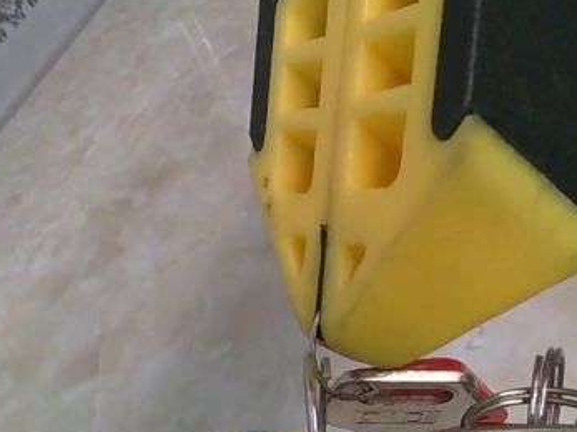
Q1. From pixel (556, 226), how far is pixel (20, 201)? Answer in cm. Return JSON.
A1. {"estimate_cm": 54.1}

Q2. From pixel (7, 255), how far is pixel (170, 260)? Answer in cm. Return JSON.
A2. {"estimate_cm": 15.4}

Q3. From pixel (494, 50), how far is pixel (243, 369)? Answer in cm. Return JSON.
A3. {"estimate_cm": 32.3}

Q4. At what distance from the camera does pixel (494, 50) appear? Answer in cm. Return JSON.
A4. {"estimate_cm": 7.5}

